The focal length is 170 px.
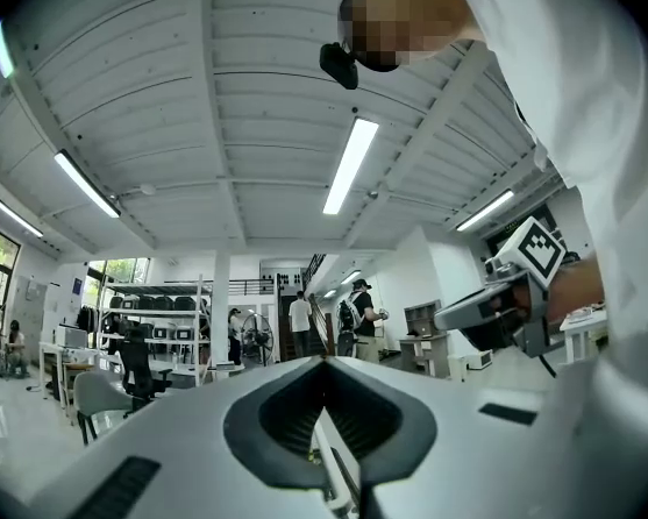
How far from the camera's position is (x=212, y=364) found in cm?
224.0

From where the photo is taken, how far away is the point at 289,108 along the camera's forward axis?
4.489 feet

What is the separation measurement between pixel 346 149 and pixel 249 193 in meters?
1.511

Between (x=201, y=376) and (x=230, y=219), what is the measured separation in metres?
2.423

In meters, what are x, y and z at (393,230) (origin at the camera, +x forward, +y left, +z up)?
(3.608, -1.491, 0.617)

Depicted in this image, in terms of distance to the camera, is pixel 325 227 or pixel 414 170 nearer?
pixel 414 170

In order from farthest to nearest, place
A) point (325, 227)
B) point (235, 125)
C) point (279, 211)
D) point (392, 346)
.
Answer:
1. point (392, 346)
2. point (325, 227)
3. point (279, 211)
4. point (235, 125)

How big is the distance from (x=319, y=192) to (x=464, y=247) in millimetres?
3538

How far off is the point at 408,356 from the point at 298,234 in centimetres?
337.8

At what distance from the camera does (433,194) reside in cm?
267.8

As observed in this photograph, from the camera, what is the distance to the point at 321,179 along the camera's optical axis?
224.6cm

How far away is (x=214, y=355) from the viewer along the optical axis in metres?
2.327

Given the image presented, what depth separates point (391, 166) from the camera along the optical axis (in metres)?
2.125

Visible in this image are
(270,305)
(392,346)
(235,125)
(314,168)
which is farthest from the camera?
(270,305)

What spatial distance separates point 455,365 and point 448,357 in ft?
0.577

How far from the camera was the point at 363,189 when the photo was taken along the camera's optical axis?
8.094 feet

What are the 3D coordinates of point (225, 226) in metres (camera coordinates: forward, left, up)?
(2.837, 1.735, 0.598)

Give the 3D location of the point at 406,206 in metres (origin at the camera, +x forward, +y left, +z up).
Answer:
(2.897, -1.456, 0.945)

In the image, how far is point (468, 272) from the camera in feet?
10.434

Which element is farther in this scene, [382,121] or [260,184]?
[260,184]

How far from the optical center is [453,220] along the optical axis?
10.756ft

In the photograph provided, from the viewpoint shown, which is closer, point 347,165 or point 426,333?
point 347,165

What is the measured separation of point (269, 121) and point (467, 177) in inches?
117.54
